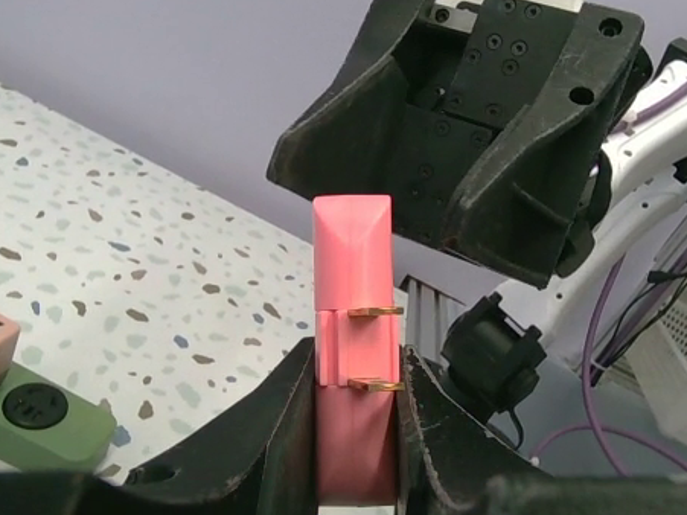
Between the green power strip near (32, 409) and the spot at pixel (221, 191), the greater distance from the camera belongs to the spot at pixel (221, 191).
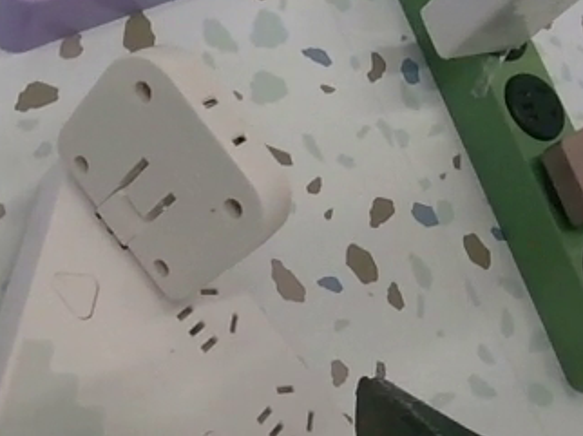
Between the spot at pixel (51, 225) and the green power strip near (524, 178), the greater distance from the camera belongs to the green power strip near (524, 178).
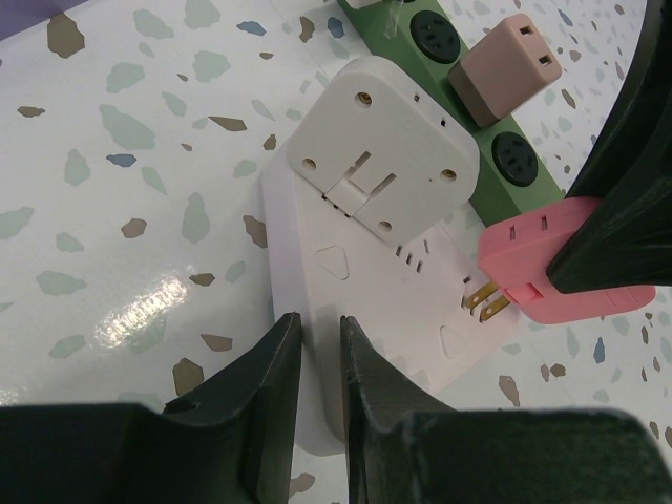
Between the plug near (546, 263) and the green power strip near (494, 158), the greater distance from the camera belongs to the green power strip.
